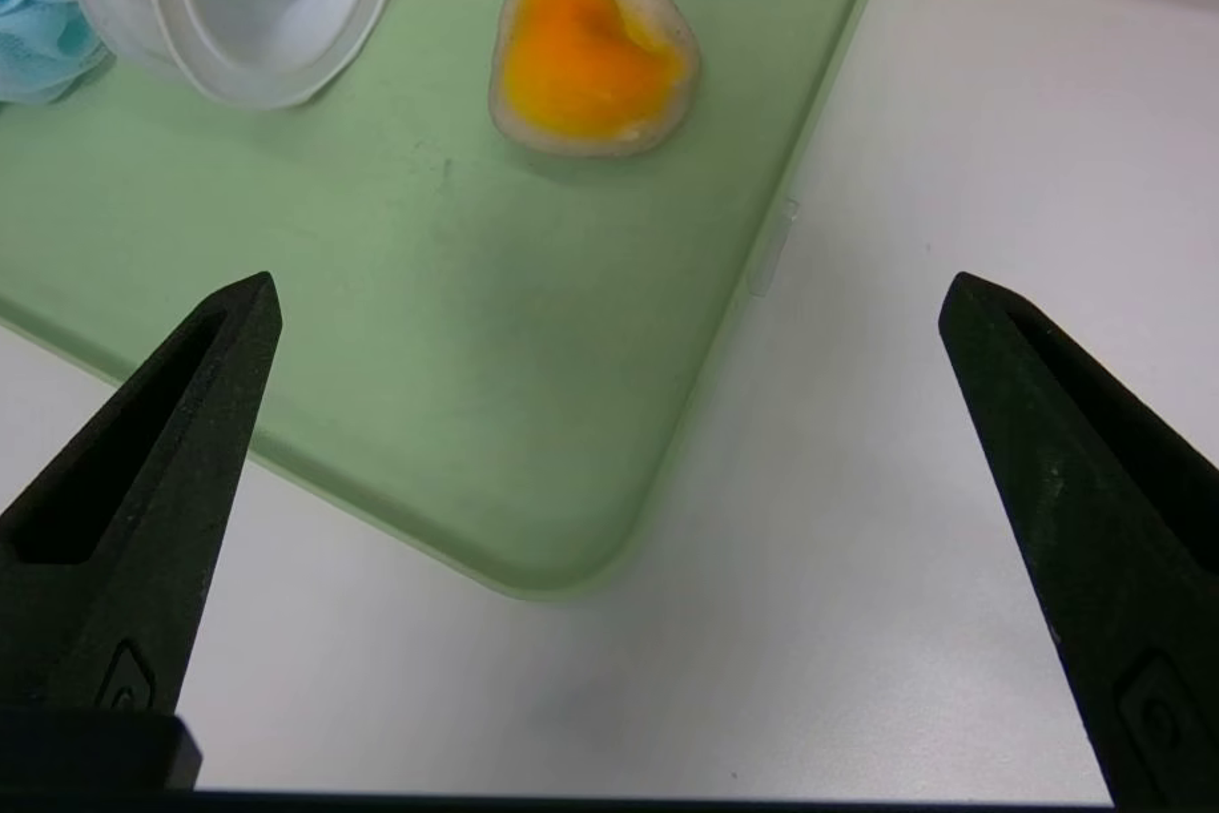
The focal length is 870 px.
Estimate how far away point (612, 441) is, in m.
0.260
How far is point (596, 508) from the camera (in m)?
0.258
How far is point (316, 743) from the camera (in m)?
0.270
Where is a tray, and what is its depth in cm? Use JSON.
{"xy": [510, 282], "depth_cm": 27.8}
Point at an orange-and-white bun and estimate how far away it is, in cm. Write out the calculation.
Position in the image: (594, 69)
Edges: (493, 63), (699, 63)
Size in the image = 699 − 493 = 206 px
Actual size ≈ 6.0 cm
Distance = focal length × actual size / size in the image = 870 × 6.0 / 206 = 25.3 cm
